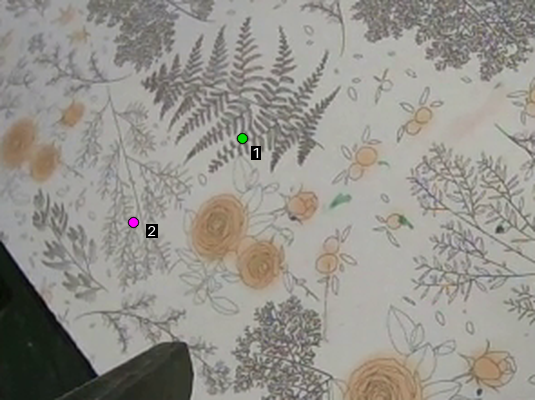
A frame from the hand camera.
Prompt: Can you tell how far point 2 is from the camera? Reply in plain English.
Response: That's 18.2 inches.

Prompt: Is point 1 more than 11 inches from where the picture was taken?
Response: yes

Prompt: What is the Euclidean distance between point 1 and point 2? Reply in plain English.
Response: About 3.5 inches.

